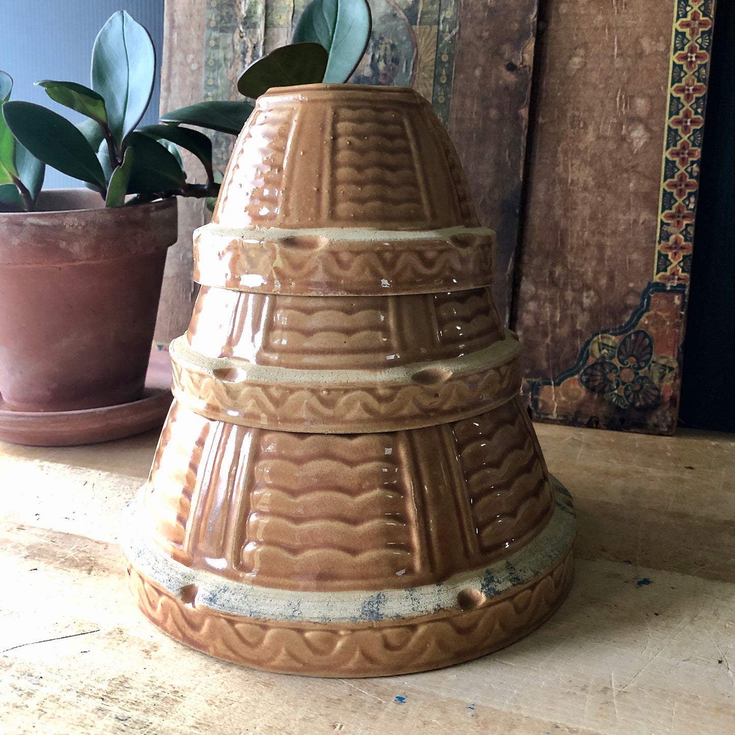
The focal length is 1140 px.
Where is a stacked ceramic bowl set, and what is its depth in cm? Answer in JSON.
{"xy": [345, 411], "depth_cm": 49.9}
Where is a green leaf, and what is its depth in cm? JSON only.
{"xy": [123, 72], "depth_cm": 70.8}
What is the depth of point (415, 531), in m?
0.504
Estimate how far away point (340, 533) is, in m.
0.499
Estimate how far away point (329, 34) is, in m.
0.667
